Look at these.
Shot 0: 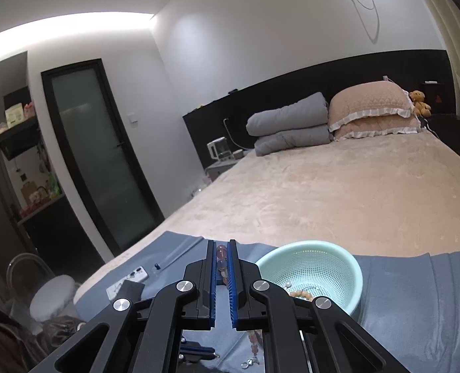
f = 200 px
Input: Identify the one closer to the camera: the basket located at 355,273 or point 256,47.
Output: The basket located at 355,273
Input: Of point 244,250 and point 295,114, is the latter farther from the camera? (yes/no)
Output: Yes
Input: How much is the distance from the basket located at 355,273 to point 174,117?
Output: Around 2.32 metres
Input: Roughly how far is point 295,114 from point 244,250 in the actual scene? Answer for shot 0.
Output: Around 1.08 metres
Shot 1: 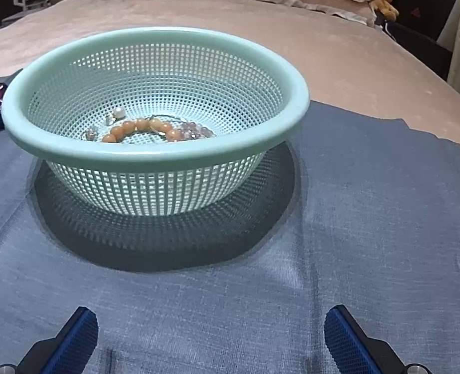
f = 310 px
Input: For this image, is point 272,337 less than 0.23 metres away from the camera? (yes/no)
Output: Yes
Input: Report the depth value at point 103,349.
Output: Around 0.12 metres
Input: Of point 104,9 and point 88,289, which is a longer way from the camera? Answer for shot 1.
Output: Point 104,9
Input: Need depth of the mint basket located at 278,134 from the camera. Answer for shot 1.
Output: Around 0.15 metres
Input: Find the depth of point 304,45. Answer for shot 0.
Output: Around 1.33 metres
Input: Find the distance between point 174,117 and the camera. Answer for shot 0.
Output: Around 2.21 metres
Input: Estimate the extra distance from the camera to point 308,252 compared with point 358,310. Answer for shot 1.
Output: Around 0.03 metres
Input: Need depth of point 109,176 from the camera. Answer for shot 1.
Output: Around 0.14 metres
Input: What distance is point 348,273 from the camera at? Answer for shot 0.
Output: Around 0.27 metres
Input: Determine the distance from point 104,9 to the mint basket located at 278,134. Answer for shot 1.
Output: Around 0.90 metres
